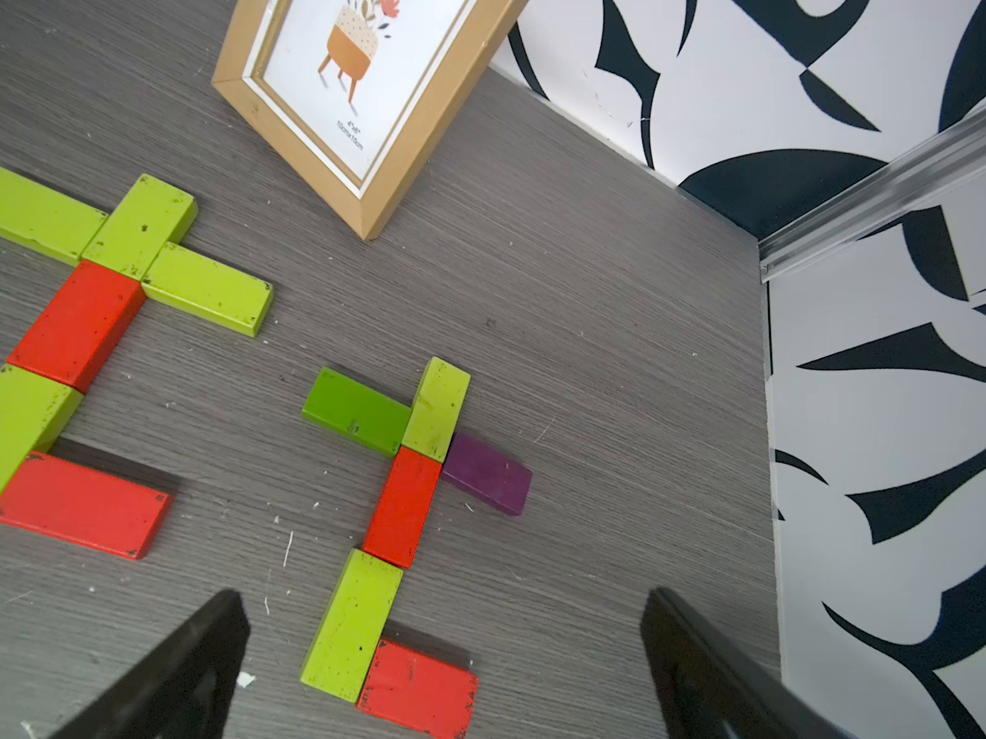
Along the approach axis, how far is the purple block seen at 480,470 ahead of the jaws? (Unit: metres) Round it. Roughly 0.15 m
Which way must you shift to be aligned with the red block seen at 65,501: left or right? Left
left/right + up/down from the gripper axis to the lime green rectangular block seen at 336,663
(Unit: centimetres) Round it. Left 6 cm; down 12 cm
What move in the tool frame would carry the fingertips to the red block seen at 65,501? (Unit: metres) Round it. Left 0.18 m; down 0.04 m; forward 0.08 m
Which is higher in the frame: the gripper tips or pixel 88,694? The gripper tips
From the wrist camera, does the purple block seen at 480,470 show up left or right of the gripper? Right
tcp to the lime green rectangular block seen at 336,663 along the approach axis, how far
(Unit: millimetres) Roughly 60 mm
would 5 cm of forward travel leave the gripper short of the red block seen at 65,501 Yes
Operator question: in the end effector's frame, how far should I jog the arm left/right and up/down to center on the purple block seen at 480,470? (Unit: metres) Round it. Right 0.02 m; down 0.08 m
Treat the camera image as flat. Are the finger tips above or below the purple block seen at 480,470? Below
